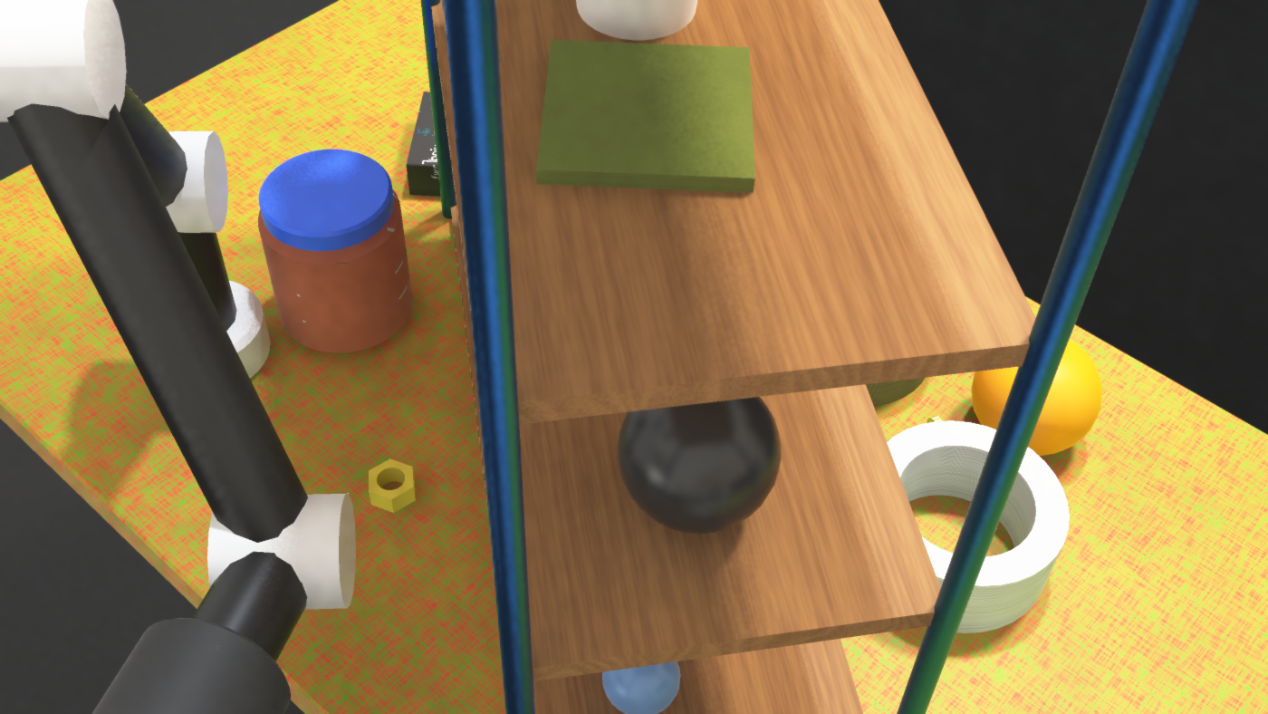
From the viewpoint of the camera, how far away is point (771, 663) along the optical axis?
74.0 cm

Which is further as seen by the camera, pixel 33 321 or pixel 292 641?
pixel 33 321

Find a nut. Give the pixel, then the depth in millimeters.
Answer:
(391,475), 821 millimeters

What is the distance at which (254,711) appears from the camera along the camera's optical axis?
0.597 metres

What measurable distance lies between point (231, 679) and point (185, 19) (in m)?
2.162

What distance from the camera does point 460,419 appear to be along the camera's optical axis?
859 mm

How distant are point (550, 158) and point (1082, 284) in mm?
187

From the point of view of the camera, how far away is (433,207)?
986 mm

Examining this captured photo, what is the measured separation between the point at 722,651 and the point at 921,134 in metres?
0.220

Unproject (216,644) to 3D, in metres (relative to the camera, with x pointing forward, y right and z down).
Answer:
(0.598, -0.179, 0.123)

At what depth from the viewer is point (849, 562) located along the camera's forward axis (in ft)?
1.931

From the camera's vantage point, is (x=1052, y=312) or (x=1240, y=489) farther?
(x=1240, y=489)

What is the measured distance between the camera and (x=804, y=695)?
28.66 inches

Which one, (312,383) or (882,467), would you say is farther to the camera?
(312,383)

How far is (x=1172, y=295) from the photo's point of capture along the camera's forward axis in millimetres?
1309

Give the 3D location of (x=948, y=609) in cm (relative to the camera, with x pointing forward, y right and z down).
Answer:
(56.4, 12.7, 10.2)

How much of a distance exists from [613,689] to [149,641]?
0.224 m

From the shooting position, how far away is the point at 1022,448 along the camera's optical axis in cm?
48.5
